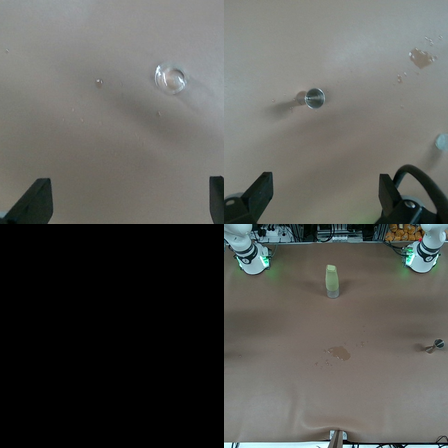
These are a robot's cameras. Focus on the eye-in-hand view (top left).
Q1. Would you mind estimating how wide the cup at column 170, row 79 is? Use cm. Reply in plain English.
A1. The real width of the cup at column 170, row 79 is roughly 5.7 centimeters.

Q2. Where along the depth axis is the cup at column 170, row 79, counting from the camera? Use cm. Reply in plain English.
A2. The cup at column 170, row 79 has a depth from the camera of 48.7 centimeters.

